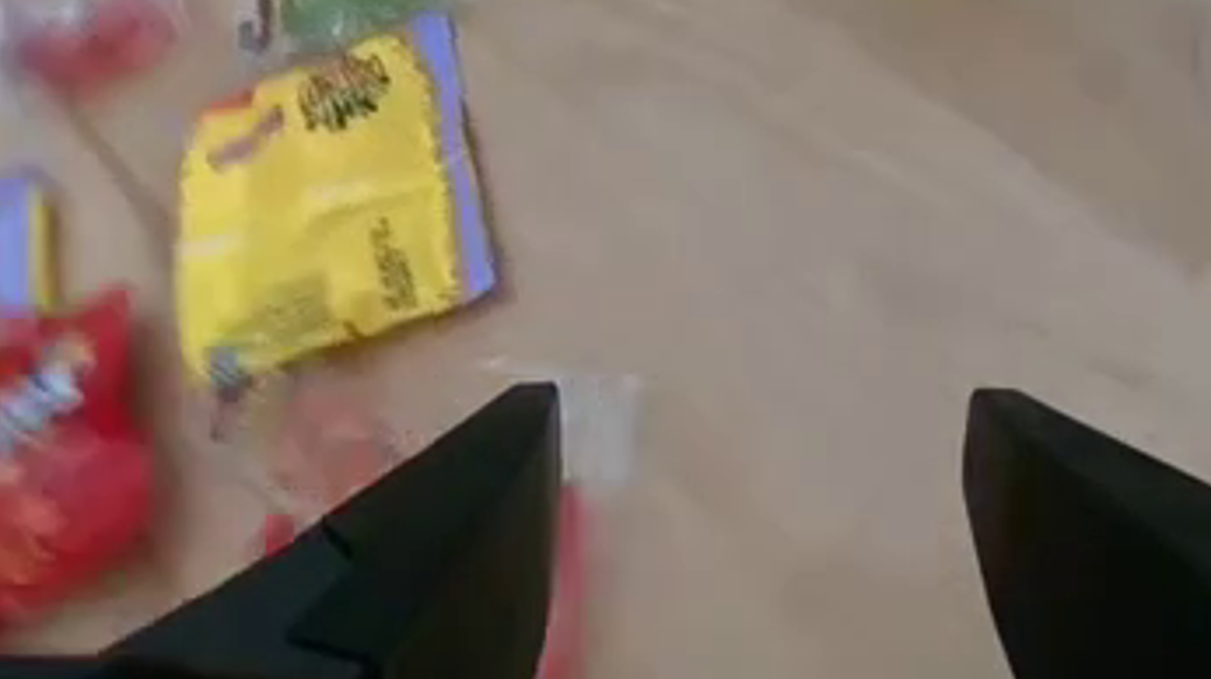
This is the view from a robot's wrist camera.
Query: I'm about to grab the yellow candy packet @ x=334, y=250. How wide is it in cm? Format: JSON
Result: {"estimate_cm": 7.6}
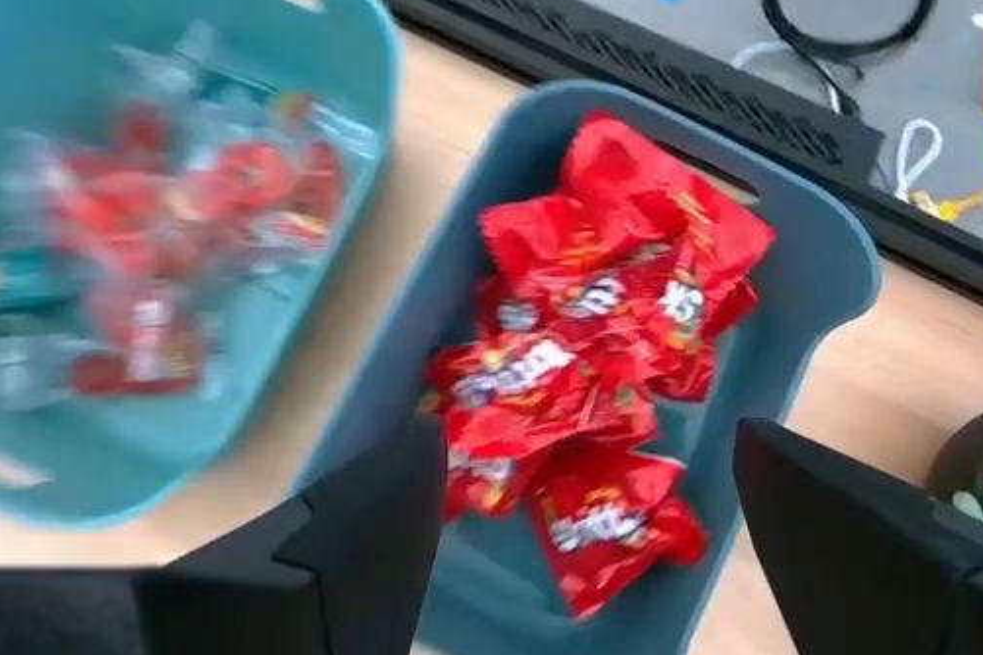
Query: I'm about to grab the red candy packet @ x=613, y=520. How wide is it in cm? Format: JSON
Result: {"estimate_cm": 5.5}
